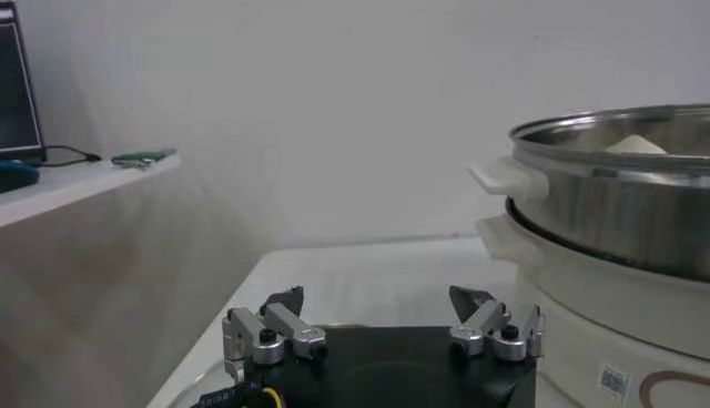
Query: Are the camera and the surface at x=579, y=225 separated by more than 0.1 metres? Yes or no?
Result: yes
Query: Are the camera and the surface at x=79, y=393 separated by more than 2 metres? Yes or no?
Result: no
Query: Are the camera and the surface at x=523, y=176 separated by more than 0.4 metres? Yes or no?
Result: no
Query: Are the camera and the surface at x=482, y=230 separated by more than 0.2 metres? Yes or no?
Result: yes
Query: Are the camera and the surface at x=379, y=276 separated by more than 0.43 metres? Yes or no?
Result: yes
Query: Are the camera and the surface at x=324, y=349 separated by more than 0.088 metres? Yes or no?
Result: yes
